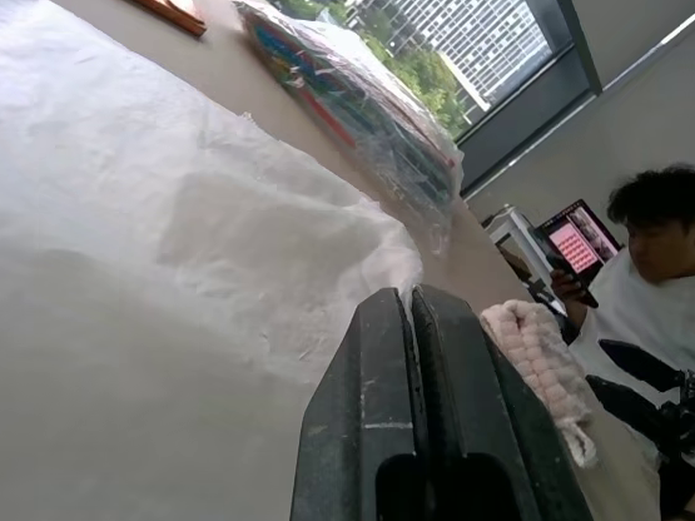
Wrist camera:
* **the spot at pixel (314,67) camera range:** 47.1 centimeters
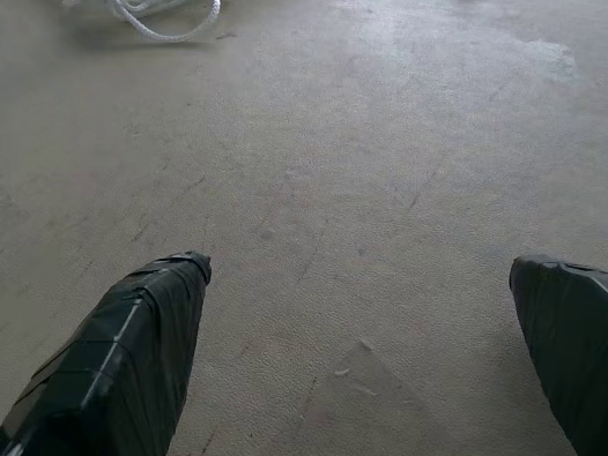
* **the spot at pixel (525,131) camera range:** 14.9 centimeters
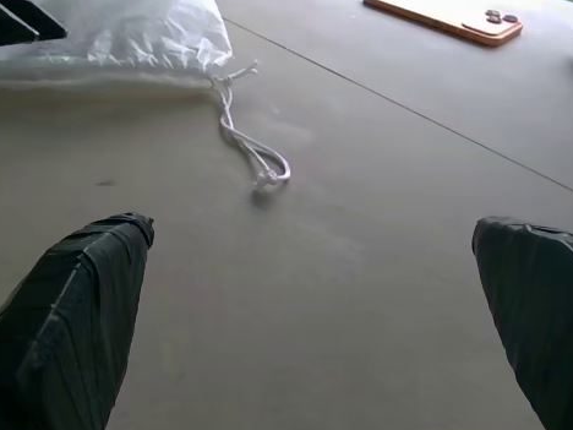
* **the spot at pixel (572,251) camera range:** 7.5 centimeters
